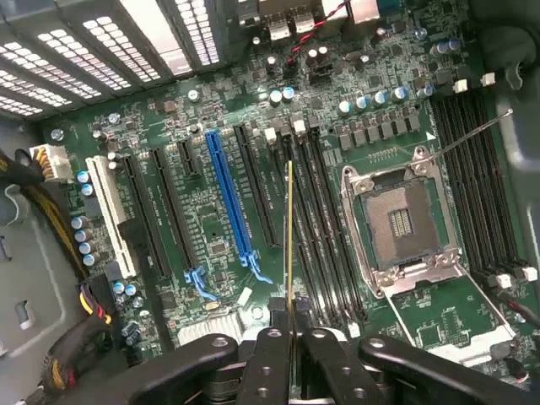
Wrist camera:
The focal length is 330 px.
Prompt: Could you estimate how far the green motherboard is from the camera (inches)? Leave out the unit.
Response: 9.6

Prompt: I'm about to grab the empty processor socket. How wide is it (inches)? Leave out the unit.
Response: 3.0

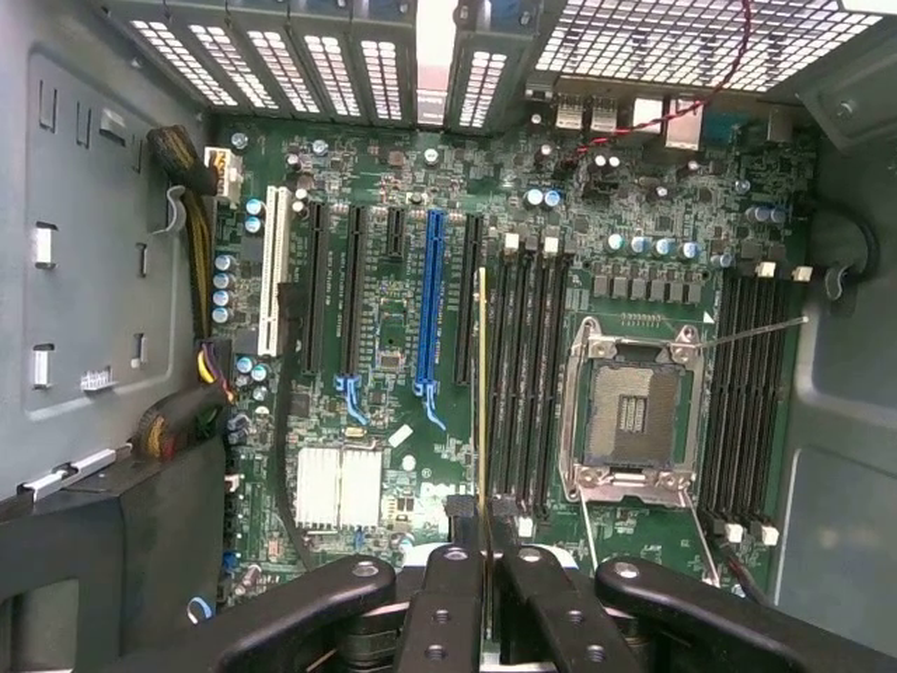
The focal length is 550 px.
Prompt: Could you estimate how far the processor socket is from the camera (inches)? Leave out the unit.
Response: 11.9

Prompt: I'm about to grab the processor socket. How wide is it (inches)? Leave out the unit.
Response: 3.1

